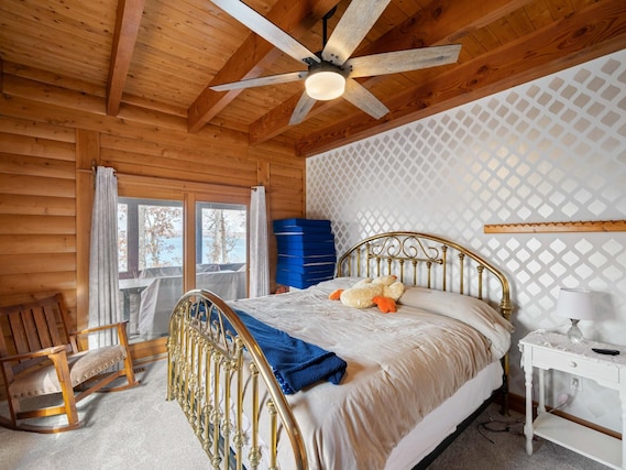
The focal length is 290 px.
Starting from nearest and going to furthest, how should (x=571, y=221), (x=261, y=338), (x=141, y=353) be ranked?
(x=261, y=338), (x=571, y=221), (x=141, y=353)

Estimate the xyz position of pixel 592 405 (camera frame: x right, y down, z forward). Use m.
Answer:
(1.99, 1.21, 2.10)

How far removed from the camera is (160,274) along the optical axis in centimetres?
341

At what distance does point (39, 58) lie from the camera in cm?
248

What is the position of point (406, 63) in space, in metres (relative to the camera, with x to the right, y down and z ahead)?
(0.53, -0.97, 1.66)

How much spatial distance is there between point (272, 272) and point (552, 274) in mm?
3168

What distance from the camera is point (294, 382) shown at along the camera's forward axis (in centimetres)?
123

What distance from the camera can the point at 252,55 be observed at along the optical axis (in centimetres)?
209

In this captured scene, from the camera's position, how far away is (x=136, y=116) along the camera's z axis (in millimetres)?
3165

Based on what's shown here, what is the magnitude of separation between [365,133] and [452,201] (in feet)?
4.39

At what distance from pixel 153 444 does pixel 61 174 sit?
8.41 feet

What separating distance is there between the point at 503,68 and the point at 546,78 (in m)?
0.36

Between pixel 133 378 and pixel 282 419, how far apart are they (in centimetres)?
240

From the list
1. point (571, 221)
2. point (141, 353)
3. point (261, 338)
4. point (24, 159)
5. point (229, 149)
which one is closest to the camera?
point (261, 338)

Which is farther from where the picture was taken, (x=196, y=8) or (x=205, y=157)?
(x=205, y=157)

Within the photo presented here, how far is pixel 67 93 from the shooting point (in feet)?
9.27

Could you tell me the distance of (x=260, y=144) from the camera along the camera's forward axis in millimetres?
4105

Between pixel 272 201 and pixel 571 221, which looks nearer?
pixel 571 221

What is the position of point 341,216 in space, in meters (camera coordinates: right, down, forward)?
(0.40, -0.26, 4.06)

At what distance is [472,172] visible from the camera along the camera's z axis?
2.72 m

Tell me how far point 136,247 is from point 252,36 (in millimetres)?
2482

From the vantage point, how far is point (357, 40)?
148 cm
